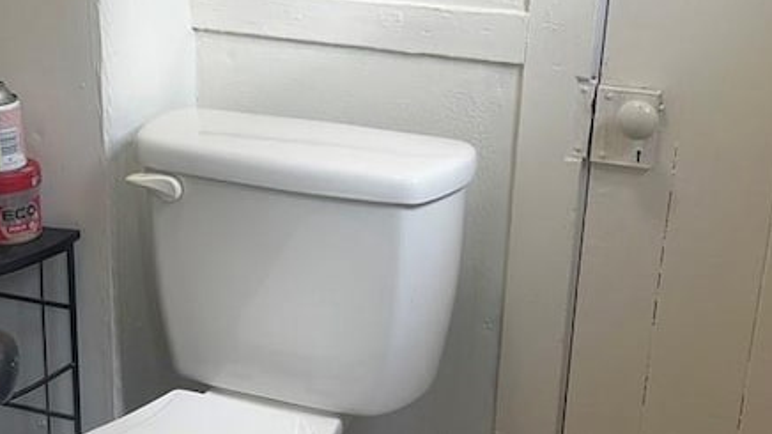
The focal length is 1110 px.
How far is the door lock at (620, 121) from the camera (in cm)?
148.8
